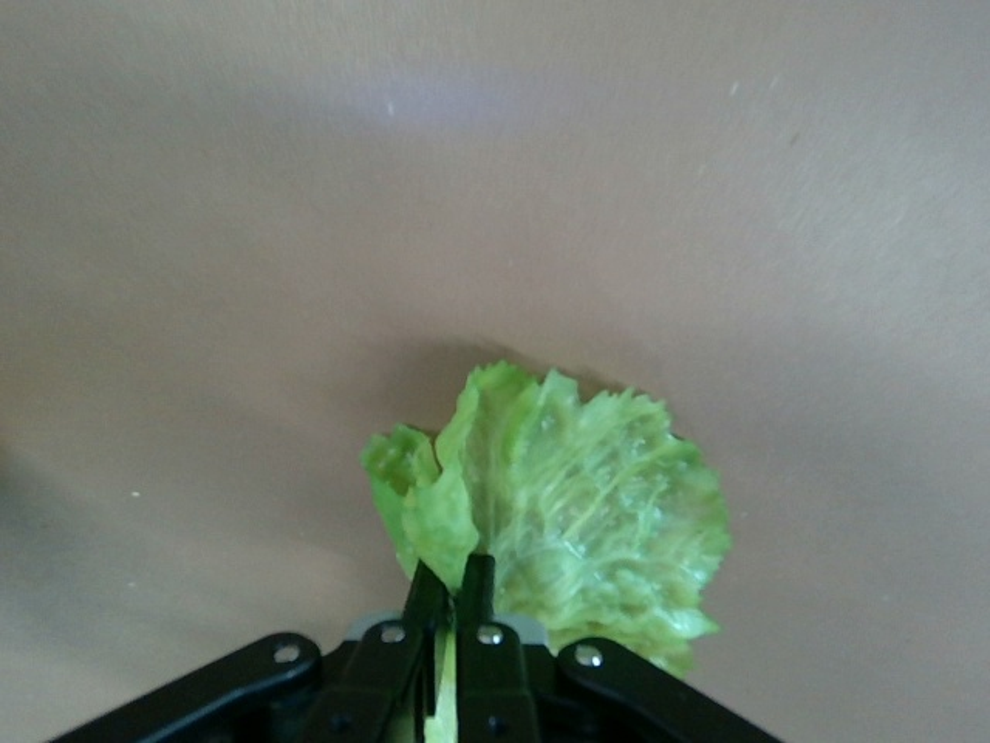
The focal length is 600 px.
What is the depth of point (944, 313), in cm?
15.1
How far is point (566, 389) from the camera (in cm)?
15.8
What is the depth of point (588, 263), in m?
0.151
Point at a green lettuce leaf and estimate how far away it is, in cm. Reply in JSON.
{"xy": [596, 510], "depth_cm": 15.5}
